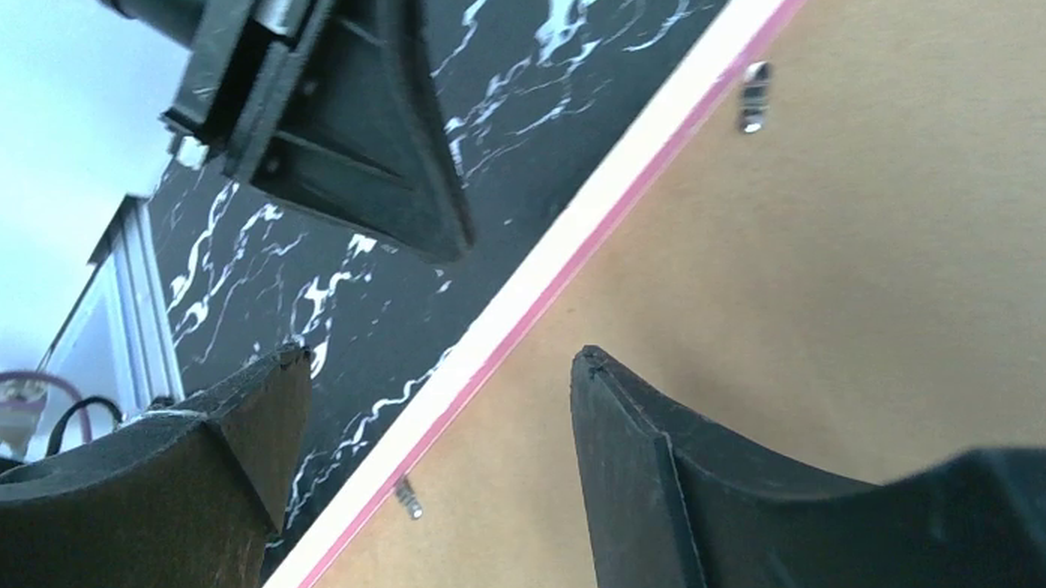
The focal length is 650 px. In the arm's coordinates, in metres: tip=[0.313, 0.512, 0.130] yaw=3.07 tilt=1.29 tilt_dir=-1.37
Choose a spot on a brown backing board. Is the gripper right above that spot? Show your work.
Brown backing board: pixel (841, 282)
Where the gripper would land: (638, 396)
Error right in the image ≈ 0.066 m
Error up in the image ≈ 0.026 m
Image right, in the arm's axes = (cos(yaw), sin(yaw)) = (cos(3.07), sin(3.07)) = (-0.997, 0.072)
Image up, in the arm's axes = (-sin(yaw), cos(yaw)) = (-0.072, -0.997)
Move = error right * image right + error up * image up = 0.066 * (-0.997, 0.072) + 0.026 * (-0.072, -0.997) = (-0.068, -0.021) m
New position = tip + move = (0.313, 0.512) + (-0.068, -0.021) = (0.245, 0.491) m
Distance to move = sqrt((-0.068)^2 + (-0.021)^2) = 0.071 m
Lined up (within 0.02 m)? 0.071 >= 0.02, so no
